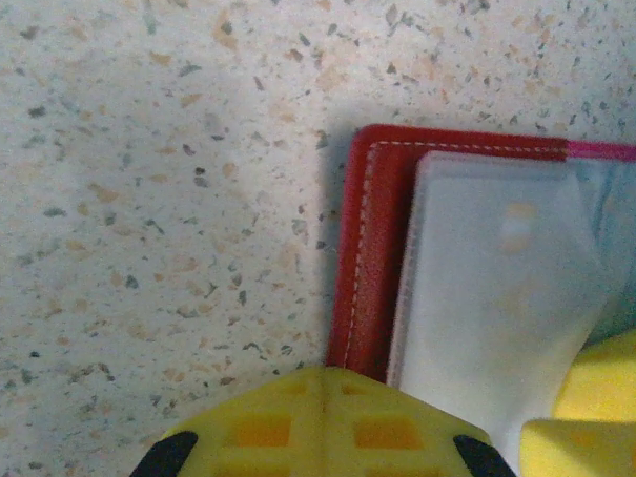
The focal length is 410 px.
Query: Now determine: the surface at (x=119, y=443) or the surface at (x=589, y=293), which is farther from the camera?
Result: The surface at (x=589, y=293).
Query: Now determine: the surface at (x=165, y=356) or the surface at (x=569, y=257), which is farther from the camera?
Result: The surface at (x=569, y=257).
Query: Could you estimate how far the surface at (x=337, y=167) is from the camera? A rough figure will do. Spell it out.
Result: Eighty-three millimetres.
Query: Can you tell how far the surface at (x=343, y=153) is from the camera? A rough figure will do. Spell it out.
Result: Eighty-three millimetres.
